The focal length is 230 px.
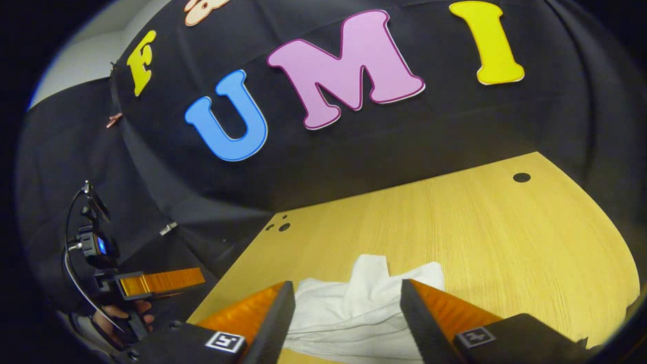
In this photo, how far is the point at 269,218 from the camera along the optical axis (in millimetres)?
997

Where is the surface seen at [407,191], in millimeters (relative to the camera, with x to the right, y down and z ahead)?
(285, 34, 718)

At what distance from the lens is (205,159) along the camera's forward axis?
82.8cm

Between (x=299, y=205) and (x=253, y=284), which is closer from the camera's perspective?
(x=253, y=284)

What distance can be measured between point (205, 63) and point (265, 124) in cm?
36.7

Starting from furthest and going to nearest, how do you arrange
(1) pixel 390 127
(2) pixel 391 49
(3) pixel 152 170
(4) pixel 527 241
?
(3) pixel 152 170 > (1) pixel 390 127 > (2) pixel 391 49 > (4) pixel 527 241

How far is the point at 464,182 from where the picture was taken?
59.2 cm

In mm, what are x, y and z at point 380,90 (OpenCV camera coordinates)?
(149, -285, 547)

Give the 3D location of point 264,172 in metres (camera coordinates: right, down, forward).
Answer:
(-0.223, -0.042, 0.821)

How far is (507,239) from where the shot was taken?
0.326m

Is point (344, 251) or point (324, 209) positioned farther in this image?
point (324, 209)

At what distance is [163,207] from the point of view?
90.2 centimetres

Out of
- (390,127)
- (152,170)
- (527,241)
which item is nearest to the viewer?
(527,241)

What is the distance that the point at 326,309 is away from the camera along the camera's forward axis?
0.380 meters

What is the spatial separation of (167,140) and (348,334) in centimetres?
101.7

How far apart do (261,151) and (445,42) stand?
707 mm

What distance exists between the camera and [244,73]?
612 millimetres

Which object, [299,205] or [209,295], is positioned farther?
[299,205]

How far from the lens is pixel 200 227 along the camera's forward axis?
3.180ft

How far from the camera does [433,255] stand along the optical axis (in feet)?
1.351

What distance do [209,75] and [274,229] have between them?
2.448 ft

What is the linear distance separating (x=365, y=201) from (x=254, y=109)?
52.9cm

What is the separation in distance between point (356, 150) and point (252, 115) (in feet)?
1.212
